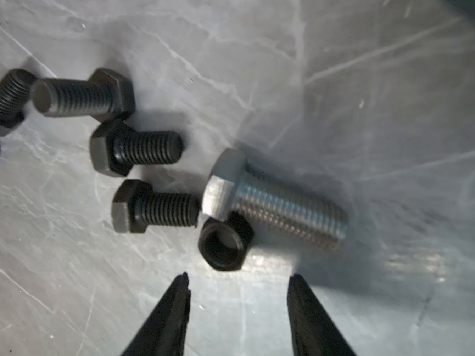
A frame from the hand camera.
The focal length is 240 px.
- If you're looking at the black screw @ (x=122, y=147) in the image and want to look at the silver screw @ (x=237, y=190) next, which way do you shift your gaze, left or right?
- Right.
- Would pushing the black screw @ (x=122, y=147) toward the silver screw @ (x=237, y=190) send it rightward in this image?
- Yes.
